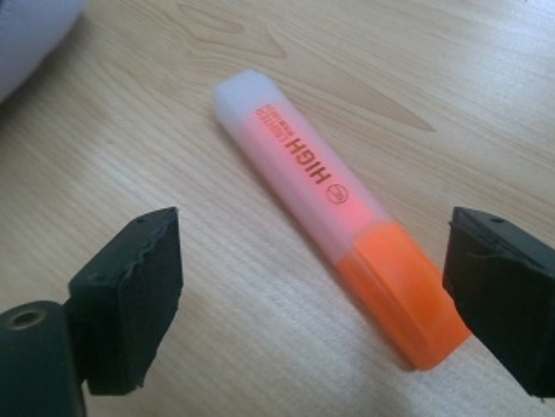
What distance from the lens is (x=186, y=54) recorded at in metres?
0.167

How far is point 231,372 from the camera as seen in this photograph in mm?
111

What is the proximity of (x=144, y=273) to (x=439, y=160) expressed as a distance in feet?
0.391

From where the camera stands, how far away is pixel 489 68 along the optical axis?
0.170m

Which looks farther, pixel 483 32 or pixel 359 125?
pixel 483 32

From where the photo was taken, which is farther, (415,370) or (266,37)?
(266,37)

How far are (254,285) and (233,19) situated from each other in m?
0.128

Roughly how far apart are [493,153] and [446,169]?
2.2cm

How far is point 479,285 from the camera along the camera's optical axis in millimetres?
79

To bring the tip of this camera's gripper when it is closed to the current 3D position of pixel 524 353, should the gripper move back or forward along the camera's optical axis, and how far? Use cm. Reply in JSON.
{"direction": "back", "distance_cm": 4.5}

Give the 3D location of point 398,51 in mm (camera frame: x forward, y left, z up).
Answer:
(173, -56, 72)

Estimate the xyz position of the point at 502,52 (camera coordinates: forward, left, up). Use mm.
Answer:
(175, -105, 73)

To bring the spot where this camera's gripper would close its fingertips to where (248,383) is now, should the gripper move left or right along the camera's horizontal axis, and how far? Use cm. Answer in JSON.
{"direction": "left", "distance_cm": 1.8}

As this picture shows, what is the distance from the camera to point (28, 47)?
0.434 feet

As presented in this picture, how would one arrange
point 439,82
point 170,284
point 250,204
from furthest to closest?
point 439,82
point 250,204
point 170,284

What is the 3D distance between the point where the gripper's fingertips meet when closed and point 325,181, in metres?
0.020

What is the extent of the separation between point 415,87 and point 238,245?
10.4 centimetres

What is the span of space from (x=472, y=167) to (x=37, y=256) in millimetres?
160

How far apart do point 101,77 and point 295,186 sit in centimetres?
10.0

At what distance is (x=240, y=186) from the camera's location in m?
0.138

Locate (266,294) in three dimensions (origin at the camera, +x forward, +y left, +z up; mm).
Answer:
(121, 4, -27)

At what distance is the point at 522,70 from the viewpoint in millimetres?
170

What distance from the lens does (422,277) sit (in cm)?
11.1

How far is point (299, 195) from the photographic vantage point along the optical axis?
125 mm

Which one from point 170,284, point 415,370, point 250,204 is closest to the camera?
point 170,284

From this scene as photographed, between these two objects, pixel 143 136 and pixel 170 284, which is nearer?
pixel 170 284

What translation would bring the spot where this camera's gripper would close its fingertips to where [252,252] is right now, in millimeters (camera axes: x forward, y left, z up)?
(15, 18, -8)
